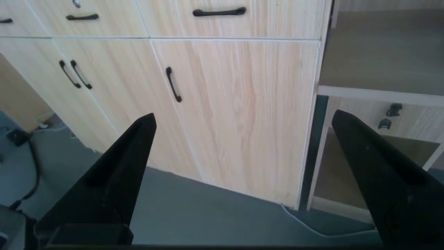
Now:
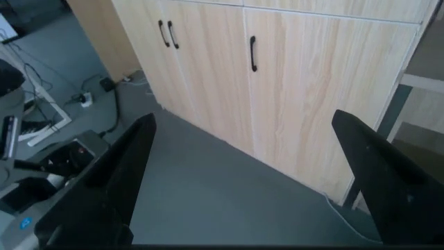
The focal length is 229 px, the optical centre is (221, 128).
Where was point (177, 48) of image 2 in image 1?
[90, 88]
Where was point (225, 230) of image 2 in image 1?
out of view
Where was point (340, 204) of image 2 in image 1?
[296, 208]
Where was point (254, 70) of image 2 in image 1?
[179, 100]
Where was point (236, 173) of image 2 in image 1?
[189, 205]
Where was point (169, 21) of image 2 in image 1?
[72, 60]
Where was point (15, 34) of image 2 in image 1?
out of view
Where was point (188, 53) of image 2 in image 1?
[104, 91]
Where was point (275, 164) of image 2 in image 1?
[226, 186]
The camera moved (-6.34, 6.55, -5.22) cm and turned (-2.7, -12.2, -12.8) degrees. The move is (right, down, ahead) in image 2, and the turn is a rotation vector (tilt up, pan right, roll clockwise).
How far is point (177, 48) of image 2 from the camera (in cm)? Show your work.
Match in image 1: (90, 88)
Lens distortion: small
Corrected for the turn = (90, 88) rotated by (2.7, 12.2, 12.8) degrees = (159, 60)
Parallax in x = 159 − 177 = -18 px
Pixels from centre = 159 − 221 = -62 px
Depth = (focal length × move right − pixels from centre × move ahead) ÷ parallax = (229 × (-6.34) − (-62) × (-5.22)) ÷ (-18) = (-1451.86 − 323.64) ÷ (-18) = -1775.5 ÷ (-18) = 98.6 cm
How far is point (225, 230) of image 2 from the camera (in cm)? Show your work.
Match in image 1: out of view, so can't triangulate
Estimated depth ≈ 96.5 cm
